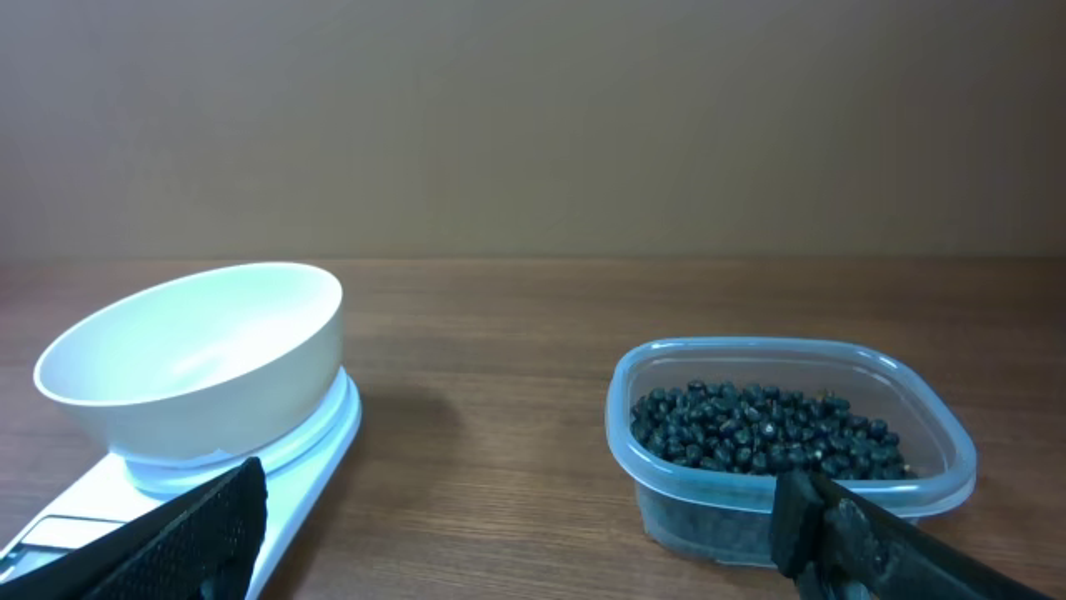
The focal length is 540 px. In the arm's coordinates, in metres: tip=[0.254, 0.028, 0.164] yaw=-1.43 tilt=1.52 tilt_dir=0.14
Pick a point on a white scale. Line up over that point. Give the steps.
White scale: at (124, 489)
Where the gripper would land: below the picture
Error right in the picture ≈ -0.249 m
Error up in the picture ≈ 0.160 m
Picture right, in the arm's axes = (cos(yaw), sin(yaw)) = (cos(-1.43), sin(-1.43)) = (0.140, -0.990)
Picture up, in the arm's axes = (-sin(yaw), cos(yaw)) = (0.990, 0.140)
Move = error right × picture right + error up × picture up = -0.249 × (0.140, -0.990) + 0.160 × (0.990, 0.140) = (0.124, 0.269) m
Goal = tip + move = (0.254, 0.028) + (0.124, 0.269) = (0.378, 0.297) m
Length of the move = √(0.124² + 0.269²) = 0.296 m
Lined up before moving (within 0.02 m)? 0.296 ≥ 0.02, so no
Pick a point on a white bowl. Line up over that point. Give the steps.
White bowl: at (160, 402)
Where the gripper would land: below the picture
Error right in the picture ≈ -0.183 m
Error up in the picture ≈ 0.137 m
Picture right, in the arm's axes = (cos(yaw), sin(yaw)) = (cos(-1.43), sin(-1.43)) = (0.140, -0.990)
Picture up, in the arm's axes = (-sin(yaw), cos(yaw)) = (0.990, 0.140)
Move = error right × picture right + error up × picture up = -0.183 × (0.140, -0.990) + 0.137 × (0.990, 0.140) = (0.110, 0.200) m
Goal = tip + move = (0.254, 0.028) + (0.110, 0.200) = (0.364, 0.228) m
Length of the move = √(0.110² + 0.200²) = 0.228 m
Lined up before moving (within 0.02 m)? 0.228 ≥ 0.02, so no
